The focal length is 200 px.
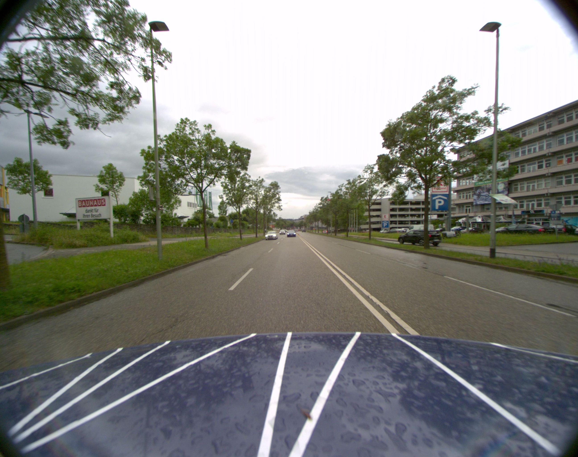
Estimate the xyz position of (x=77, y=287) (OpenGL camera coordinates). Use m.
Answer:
(-5.44, -1.45, -5.18)

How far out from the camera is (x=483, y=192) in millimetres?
56298

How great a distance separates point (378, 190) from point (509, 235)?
43.0ft

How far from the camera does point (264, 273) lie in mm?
7859

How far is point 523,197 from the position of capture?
48481 mm

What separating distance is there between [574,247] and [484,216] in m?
49.5

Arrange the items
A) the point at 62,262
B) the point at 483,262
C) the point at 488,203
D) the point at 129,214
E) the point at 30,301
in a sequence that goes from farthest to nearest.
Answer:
the point at 488,203 → the point at 129,214 → the point at 483,262 → the point at 62,262 → the point at 30,301

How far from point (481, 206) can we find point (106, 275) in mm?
80323

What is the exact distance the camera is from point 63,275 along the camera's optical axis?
5730 millimetres

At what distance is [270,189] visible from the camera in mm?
31572

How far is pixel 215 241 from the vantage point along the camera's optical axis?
19.5 meters

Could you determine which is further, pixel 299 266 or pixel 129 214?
pixel 129 214

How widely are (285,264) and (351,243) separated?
1501 cm

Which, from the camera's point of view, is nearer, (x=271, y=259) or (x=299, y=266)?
(x=299, y=266)

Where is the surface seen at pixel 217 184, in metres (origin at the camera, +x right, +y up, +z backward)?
(-5.48, 3.51, -15.33)

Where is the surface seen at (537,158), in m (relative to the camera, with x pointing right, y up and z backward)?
(55.74, 16.15, -45.68)

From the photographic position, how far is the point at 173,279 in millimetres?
7603

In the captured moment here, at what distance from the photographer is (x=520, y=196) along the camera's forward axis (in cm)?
4902

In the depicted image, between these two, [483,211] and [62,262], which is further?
[483,211]

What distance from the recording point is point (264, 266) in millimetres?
9391

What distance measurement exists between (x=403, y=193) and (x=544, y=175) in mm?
56507

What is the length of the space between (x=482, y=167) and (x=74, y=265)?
18158 mm

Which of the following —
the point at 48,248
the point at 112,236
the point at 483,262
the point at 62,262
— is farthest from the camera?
the point at 112,236
